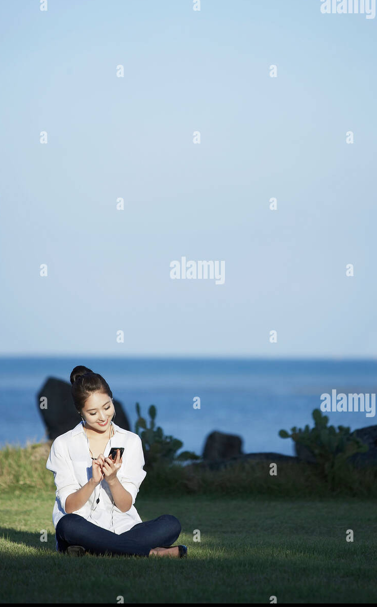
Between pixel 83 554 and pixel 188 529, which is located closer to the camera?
pixel 83 554

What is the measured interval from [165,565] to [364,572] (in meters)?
1.35

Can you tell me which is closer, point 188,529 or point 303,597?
point 303,597

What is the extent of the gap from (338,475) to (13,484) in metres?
4.06

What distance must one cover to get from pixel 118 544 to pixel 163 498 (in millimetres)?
4071

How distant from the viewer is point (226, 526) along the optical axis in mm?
7506

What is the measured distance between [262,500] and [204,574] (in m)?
4.41

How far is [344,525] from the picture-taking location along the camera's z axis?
7.46 meters

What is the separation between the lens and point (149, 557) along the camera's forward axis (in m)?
5.41

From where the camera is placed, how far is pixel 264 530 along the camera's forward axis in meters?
7.27

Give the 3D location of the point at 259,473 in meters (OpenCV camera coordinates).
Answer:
(0.91, 2.18, 9.66)

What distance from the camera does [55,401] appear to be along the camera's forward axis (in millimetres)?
14484

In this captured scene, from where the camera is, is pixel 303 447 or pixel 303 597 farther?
pixel 303 447

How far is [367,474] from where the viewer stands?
9500 millimetres

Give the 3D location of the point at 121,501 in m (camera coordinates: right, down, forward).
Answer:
(-0.48, 1.42, 5.43)

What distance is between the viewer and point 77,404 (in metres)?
5.40

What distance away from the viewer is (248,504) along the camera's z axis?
8934 millimetres

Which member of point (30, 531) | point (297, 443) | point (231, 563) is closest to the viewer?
point (231, 563)

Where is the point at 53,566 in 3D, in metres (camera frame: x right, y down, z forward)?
(-0.92, 1.79, 5.15)

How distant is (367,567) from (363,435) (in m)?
5.65

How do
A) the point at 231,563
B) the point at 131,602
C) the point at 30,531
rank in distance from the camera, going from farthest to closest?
the point at 30,531
the point at 231,563
the point at 131,602

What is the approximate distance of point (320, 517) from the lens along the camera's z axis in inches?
311
